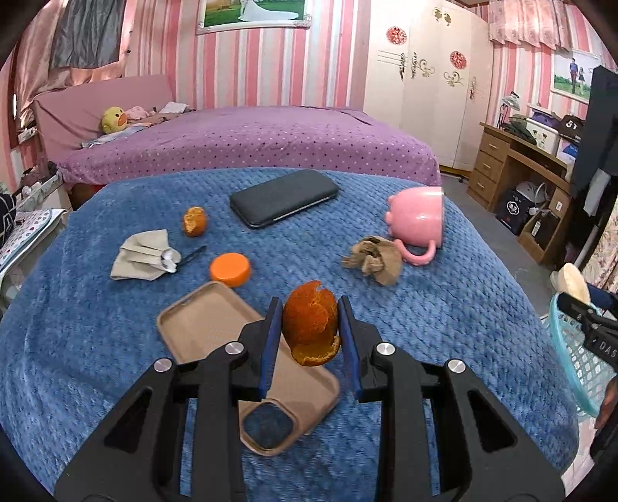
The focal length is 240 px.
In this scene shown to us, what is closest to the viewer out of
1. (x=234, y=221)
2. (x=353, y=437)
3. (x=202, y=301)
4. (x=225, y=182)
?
(x=353, y=437)

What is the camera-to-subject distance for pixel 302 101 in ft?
7.98

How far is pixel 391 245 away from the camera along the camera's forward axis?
0.22 meters

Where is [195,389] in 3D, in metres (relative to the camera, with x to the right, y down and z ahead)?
(-0.037, 0.046, 0.060)

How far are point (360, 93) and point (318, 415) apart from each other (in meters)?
2.61

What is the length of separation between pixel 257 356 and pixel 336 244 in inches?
8.34

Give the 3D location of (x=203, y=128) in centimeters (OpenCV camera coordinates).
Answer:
(-53.8, -59.8, 103.1)

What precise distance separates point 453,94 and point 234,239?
2.77 meters

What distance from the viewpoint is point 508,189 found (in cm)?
144.9

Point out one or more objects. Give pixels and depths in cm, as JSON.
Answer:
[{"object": "blue blanket", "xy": [115, 347], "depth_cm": 14.1}, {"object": "wardrobe", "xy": [425, 77], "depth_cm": 175.3}, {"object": "pink mug", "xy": [417, 217], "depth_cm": 25.2}, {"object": "purple bed", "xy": [247, 142], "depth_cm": 87.0}, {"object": "black phone", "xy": [284, 203], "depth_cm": 31.8}]

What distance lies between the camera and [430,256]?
0.24 metres

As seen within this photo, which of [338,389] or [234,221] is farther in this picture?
[234,221]

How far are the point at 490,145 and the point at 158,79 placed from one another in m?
3.51

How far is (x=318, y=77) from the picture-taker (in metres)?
2.26

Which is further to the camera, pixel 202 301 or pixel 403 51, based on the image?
pixel 403 51

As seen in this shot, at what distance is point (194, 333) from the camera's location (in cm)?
16.9

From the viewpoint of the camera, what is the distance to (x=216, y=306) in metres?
0.19

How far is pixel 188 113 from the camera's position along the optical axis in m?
1.83
